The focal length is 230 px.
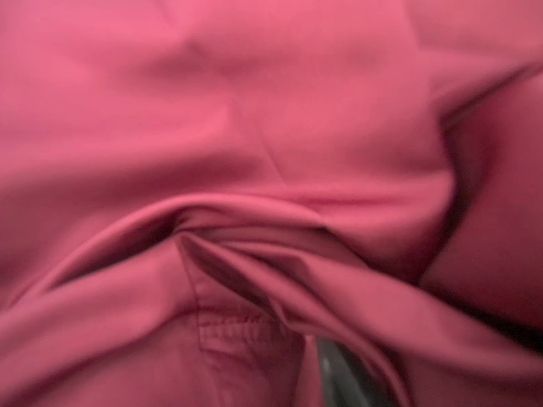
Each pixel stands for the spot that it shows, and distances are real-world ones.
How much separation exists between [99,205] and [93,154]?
0.045ft

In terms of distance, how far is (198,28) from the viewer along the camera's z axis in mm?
55

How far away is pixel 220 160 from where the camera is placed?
0.06 m

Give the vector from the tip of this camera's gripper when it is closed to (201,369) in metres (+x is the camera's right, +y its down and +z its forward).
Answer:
(-0.016, -0.004, -0.027)

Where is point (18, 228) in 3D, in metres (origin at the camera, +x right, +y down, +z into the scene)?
(-0.070, 0.006, 0.060)

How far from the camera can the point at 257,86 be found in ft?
0.19

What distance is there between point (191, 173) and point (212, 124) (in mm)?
14

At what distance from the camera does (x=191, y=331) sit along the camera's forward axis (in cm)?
6.9

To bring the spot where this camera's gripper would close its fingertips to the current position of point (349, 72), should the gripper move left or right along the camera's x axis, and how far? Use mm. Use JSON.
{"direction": "right", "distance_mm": 24}

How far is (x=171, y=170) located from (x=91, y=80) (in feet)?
0.10

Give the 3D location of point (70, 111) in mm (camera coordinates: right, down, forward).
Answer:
(-53, -23, 59)

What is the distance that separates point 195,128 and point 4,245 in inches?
2.40

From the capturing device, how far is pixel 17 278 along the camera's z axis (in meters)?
0.06

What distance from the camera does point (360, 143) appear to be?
59 mm

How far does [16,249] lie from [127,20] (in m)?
0.07

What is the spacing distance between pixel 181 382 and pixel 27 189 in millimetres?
65

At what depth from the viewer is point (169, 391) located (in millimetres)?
62

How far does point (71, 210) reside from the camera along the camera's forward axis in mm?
62

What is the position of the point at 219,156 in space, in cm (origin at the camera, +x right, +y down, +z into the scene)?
(-1.4, -1.2, 6.1)

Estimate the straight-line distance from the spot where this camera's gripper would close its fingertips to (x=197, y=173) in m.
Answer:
0.07

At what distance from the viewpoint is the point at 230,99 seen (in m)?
0.06
